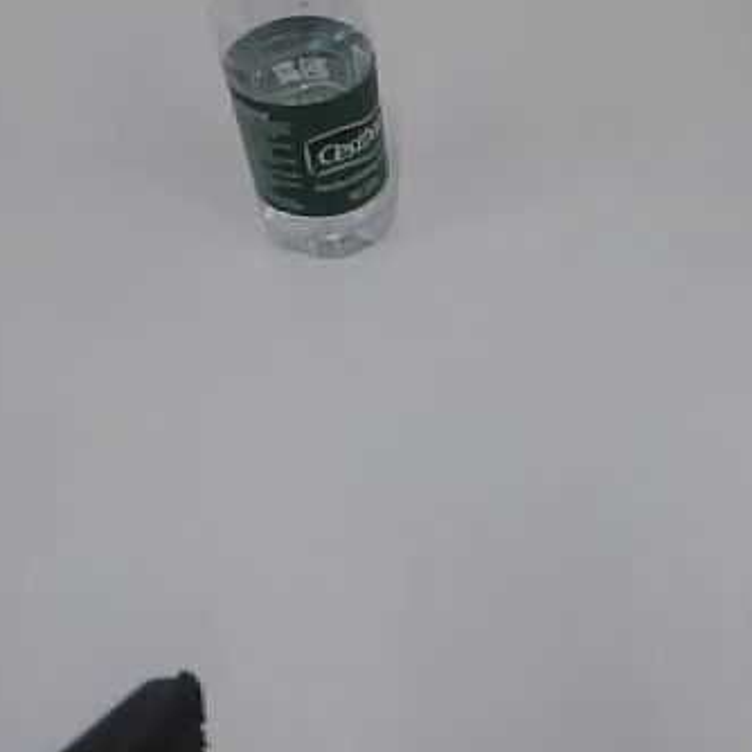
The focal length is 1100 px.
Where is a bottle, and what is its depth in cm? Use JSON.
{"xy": [307, 118], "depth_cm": 41.8}
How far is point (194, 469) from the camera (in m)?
0.414
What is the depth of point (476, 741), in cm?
34.4
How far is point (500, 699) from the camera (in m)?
0.352
